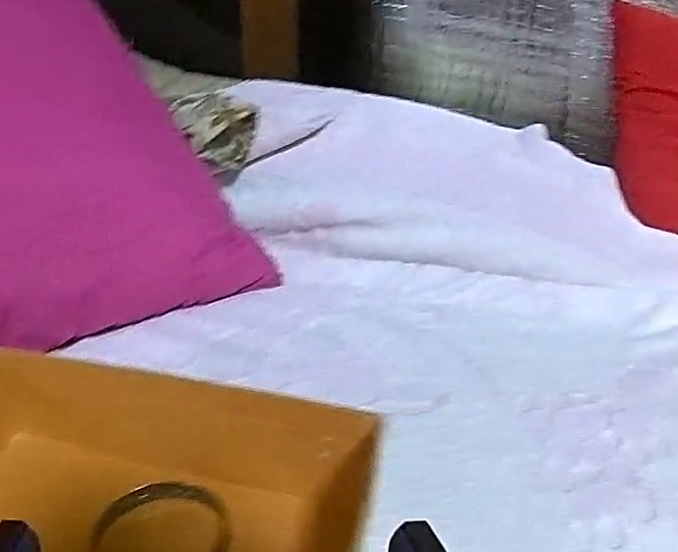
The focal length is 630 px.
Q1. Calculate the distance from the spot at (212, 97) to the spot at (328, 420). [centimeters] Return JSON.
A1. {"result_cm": 39.0}

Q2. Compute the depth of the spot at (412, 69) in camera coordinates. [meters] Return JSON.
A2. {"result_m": 1.024}

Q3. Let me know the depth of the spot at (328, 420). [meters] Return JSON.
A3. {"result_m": 0.252}

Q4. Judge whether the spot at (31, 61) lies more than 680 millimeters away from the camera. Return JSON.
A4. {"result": false}

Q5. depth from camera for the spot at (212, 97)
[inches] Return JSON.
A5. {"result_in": 21.8}

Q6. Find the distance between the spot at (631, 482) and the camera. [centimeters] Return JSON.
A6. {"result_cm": 31.7}

